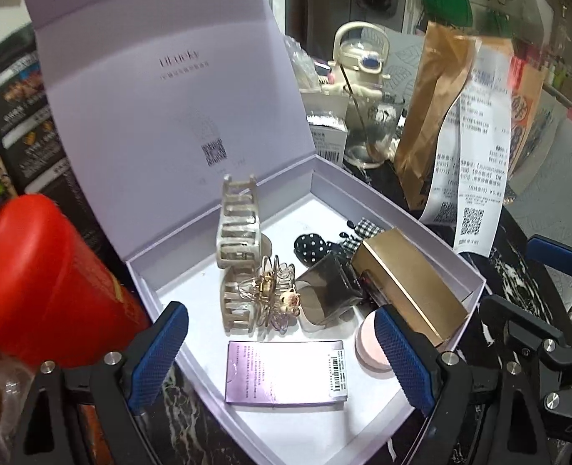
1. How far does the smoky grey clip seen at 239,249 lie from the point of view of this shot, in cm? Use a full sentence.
In this image, the depth of the smoky grey clip seen at 239,249 is roughly 19.3 cm.
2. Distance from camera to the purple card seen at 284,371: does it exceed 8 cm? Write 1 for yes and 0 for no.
1
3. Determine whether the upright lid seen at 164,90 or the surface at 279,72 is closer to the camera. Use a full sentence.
In this photo, of the upright lid seen at 164,90 and the surface at 279,72, the one closer to the camera is the upright lid seen at 164,90.
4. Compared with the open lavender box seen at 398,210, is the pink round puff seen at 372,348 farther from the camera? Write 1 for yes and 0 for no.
0
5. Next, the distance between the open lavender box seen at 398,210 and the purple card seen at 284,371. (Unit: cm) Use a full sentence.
The direct distance between the open lavender box seen at 398,210 and the purple card seen at 284,371 works out to 17.3 cm.
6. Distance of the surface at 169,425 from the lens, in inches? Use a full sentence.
Measured from the camera, the surface at 169,425 is 5.8 in away.
